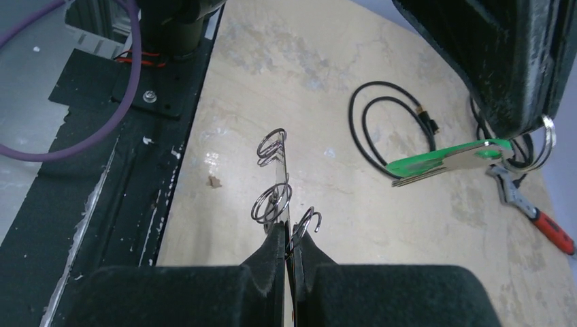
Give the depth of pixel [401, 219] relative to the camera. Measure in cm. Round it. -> 41
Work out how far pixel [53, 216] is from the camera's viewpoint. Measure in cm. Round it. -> 25
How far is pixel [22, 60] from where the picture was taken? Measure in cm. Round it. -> 28
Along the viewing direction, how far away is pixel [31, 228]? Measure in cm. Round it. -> 24
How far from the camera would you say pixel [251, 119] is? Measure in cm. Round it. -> 37
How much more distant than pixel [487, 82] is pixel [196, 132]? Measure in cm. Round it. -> 23
